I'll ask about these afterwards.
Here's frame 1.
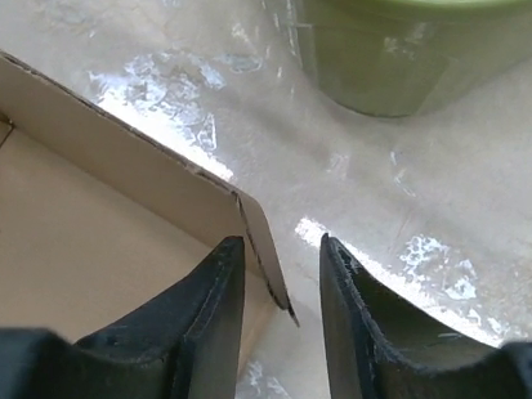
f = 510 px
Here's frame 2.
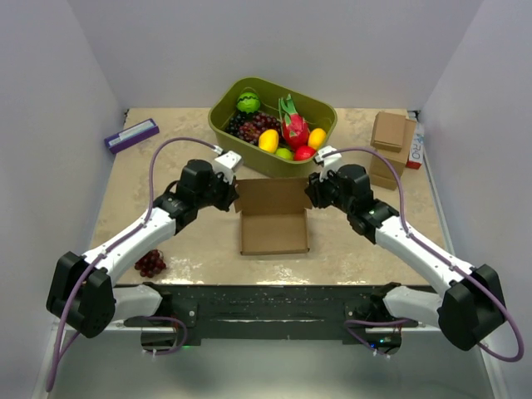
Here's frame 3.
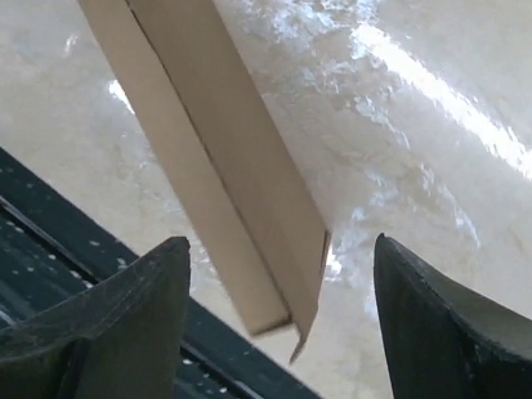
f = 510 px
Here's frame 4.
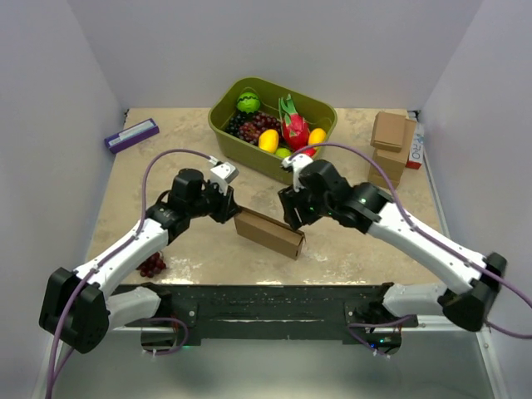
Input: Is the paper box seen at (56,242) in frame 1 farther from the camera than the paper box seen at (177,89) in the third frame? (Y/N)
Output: Y
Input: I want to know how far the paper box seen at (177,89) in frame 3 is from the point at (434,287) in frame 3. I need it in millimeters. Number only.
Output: 134
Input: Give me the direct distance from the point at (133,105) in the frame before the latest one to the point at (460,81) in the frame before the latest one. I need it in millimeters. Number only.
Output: 213
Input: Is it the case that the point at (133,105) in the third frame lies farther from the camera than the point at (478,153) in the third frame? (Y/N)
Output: N
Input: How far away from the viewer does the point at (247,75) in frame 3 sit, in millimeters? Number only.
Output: 330
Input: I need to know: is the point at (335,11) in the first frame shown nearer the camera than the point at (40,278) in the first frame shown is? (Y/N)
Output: Y
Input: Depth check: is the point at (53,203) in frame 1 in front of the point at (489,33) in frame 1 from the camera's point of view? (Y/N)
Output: N
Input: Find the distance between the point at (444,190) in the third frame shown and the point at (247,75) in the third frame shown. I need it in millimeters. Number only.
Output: 152
